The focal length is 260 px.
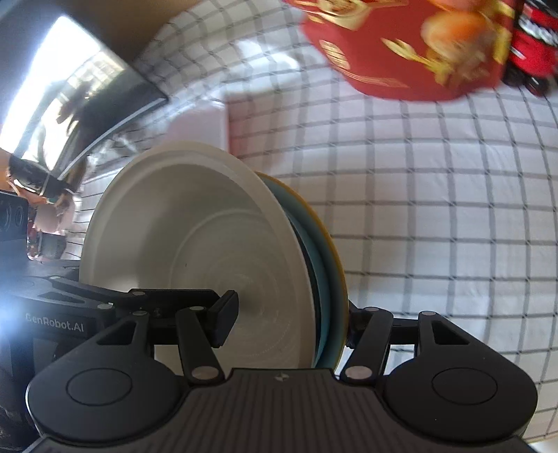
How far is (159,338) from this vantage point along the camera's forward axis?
79mm

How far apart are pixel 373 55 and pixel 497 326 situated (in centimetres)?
31.4

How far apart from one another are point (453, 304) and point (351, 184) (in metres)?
0.18

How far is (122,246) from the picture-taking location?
12.6 centimetres

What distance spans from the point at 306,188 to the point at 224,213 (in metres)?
0.20

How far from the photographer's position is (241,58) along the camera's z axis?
1.138ft

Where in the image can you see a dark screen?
(69, 104)

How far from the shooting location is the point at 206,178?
113 millimetres

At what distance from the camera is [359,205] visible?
285mm

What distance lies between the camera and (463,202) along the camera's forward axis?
0.751ft

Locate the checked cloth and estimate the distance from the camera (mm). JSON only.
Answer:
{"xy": [436, 191], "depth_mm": 246}

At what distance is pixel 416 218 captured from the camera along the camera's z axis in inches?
9.92

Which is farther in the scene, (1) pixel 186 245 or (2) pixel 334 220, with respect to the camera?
(2) pixel 334 220

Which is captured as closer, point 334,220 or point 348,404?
point 348,404

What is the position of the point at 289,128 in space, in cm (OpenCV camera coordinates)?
(1.1, -15.2, 35.3)

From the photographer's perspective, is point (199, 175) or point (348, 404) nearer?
point (348, 404)

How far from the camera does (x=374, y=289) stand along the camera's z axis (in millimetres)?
258

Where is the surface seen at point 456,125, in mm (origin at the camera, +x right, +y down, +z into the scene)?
(212, -132, 244)

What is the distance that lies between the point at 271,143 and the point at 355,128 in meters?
0.12
